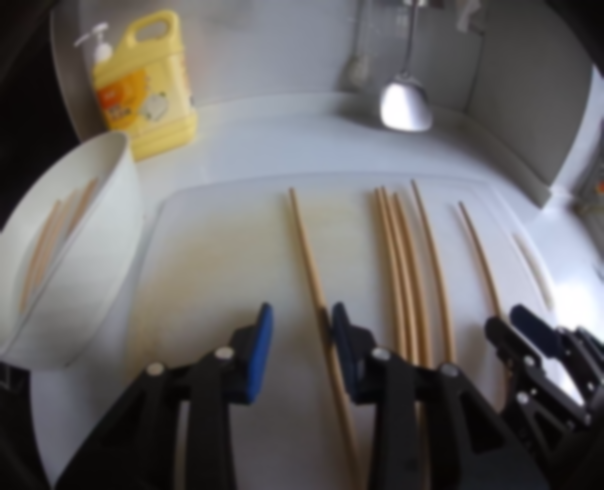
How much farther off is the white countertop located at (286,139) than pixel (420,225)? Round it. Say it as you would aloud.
Eleven centimetres

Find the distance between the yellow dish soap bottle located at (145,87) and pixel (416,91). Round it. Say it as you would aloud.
Thirty-nine centimetres

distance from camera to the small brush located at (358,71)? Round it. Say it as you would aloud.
Twenty-eight centimetres

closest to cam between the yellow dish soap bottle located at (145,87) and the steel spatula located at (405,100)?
The yellow dish soap bottle

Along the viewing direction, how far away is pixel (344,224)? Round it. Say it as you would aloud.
Seventeen centimetres

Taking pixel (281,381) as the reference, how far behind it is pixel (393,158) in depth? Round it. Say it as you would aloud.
Fifteen centimetres

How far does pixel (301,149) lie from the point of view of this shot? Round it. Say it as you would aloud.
Twenty-six centimetres

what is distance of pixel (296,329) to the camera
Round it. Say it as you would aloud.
Thirteen centimetres

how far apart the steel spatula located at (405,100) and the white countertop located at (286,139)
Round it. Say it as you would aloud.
Twenty centimetres

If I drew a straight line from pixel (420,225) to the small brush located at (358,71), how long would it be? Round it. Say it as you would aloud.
Twenty-nine centimetres

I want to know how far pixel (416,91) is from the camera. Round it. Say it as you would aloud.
Twenty-six centimetres

